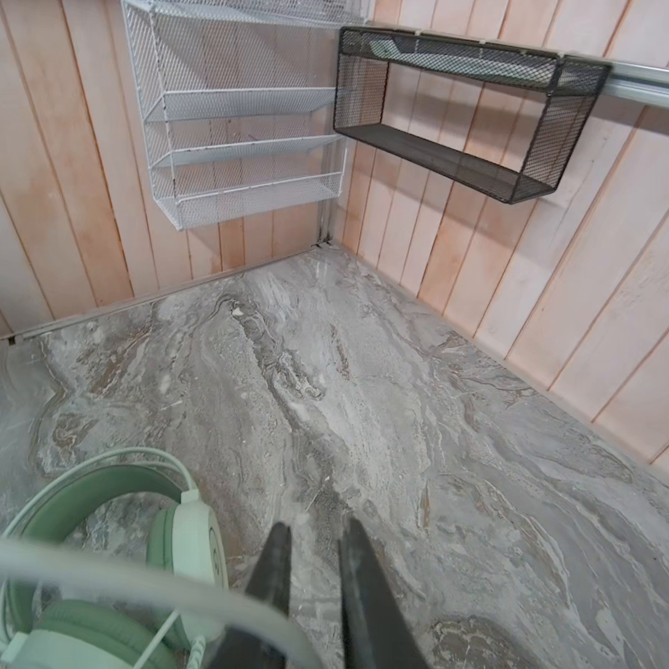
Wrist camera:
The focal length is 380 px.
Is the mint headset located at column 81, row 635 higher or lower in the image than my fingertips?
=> lower
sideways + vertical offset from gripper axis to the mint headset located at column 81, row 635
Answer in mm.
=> left 147, down 188
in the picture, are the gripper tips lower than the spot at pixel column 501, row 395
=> yes
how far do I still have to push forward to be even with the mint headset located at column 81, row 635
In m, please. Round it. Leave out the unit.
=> 0.07
